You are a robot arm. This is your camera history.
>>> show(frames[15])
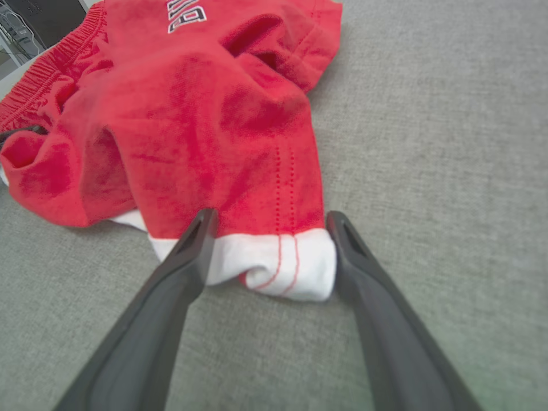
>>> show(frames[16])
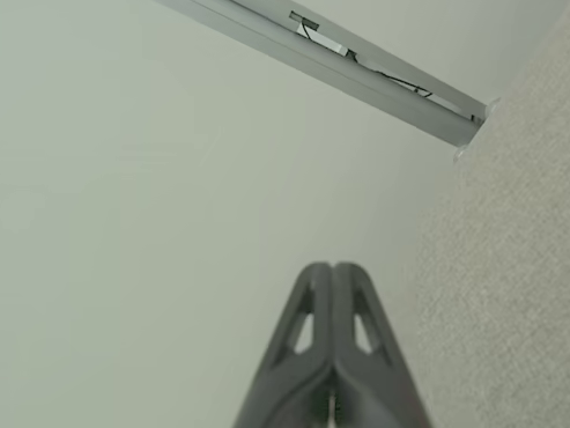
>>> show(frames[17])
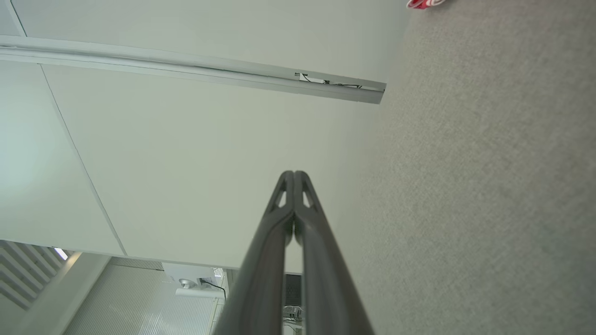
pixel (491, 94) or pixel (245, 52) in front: pixel (491, 94)
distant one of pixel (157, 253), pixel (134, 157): pixel (157, 253)
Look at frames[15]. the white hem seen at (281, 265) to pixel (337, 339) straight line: 2.7 cm
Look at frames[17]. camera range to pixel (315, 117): 71.4 cm
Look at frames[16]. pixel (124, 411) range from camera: 105.6 cm
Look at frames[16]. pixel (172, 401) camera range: 103.2 cm
